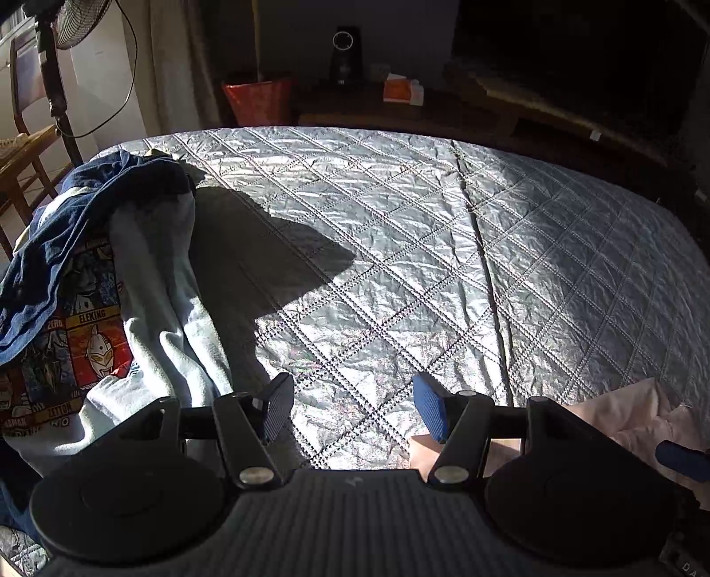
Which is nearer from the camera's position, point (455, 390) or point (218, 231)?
point (455, 390)

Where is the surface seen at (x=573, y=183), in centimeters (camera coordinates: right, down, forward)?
(36.4, -19.6, 43.4)

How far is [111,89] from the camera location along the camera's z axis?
68.6 cm

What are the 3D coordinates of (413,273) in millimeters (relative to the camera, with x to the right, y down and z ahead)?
(55, -26, 299)

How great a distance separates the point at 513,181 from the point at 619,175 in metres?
0.871

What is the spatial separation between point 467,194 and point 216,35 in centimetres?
99.9

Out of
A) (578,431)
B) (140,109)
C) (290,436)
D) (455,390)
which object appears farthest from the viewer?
(140,109)

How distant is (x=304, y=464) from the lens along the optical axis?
0.195 metres

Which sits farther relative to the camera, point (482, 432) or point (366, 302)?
point (366, 302)

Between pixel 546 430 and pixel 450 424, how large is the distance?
0.032 m

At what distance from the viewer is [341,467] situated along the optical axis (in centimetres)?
19.5

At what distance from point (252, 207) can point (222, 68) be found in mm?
880

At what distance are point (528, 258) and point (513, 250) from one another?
19 millimetres

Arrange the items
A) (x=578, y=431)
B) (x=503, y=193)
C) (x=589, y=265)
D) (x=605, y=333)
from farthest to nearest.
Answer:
1. (x=503, y=193)
2. (x=589, y=265)
3. (x=605, y=333)
4. (x=578, y=431)

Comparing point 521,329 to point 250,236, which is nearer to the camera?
point 521,329

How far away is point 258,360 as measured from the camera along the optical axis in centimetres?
23.8

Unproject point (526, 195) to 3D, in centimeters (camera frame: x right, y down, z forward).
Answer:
(24.1, -14.7, 40.0)

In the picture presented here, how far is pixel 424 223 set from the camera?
34.4 cm

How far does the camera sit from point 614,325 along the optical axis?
0.896 feet

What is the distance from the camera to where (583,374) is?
239 millimetres

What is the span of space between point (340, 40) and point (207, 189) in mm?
821

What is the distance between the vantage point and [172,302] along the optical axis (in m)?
0.237

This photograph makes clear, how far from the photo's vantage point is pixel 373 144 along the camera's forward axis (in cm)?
44.6
